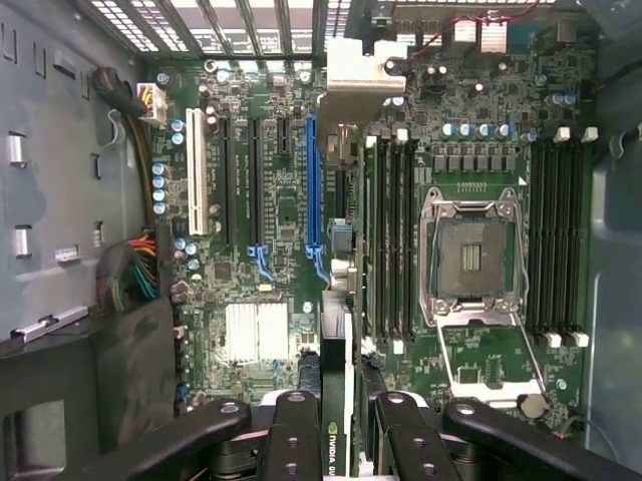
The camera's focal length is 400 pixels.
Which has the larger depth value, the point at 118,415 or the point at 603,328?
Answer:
point at 603,328
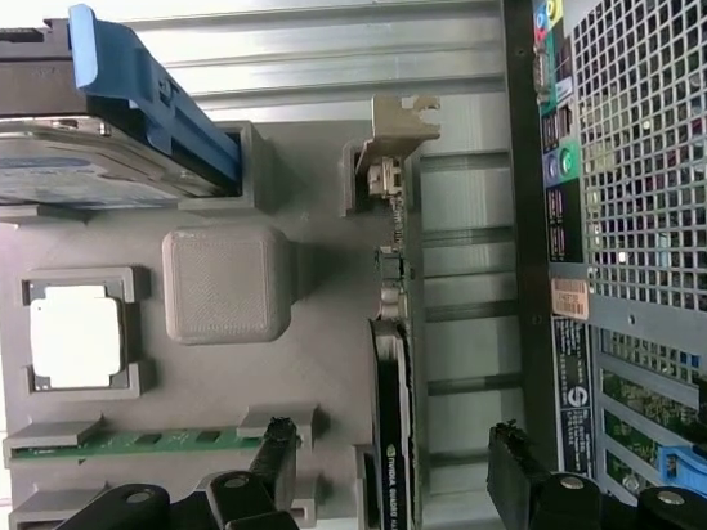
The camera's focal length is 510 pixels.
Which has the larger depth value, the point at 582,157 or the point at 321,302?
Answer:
point at 321,302
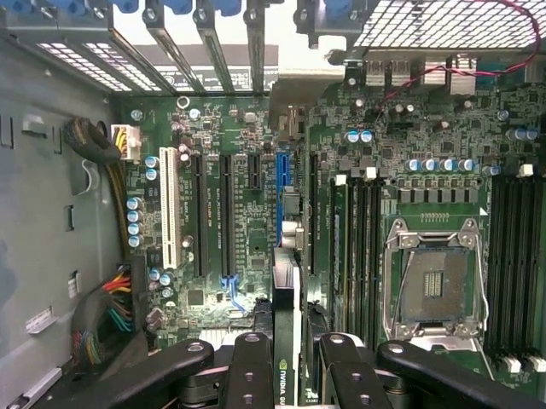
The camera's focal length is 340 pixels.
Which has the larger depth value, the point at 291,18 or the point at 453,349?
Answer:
point at 453,349
